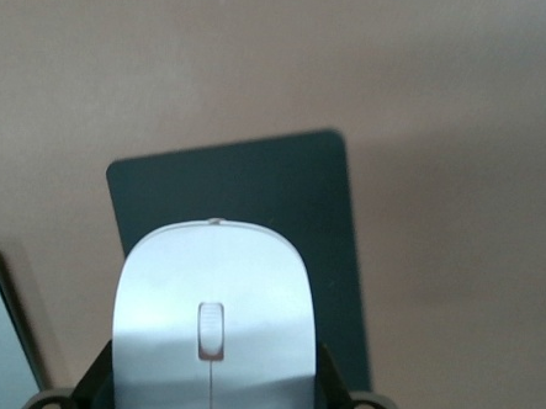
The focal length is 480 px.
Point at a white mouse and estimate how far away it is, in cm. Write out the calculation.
Pixel: (213, 348)
Edge pixels: (114, 354), (314, 354)
Size in pixels = 314 - 114 = 200 px
True size ~ 5.8 cm
Depth = focal length * true size / size in pixels = 480 * 5.8 / 200 = 13.9 cm
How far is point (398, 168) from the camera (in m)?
0.311
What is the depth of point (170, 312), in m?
0.137
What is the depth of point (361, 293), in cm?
33.3
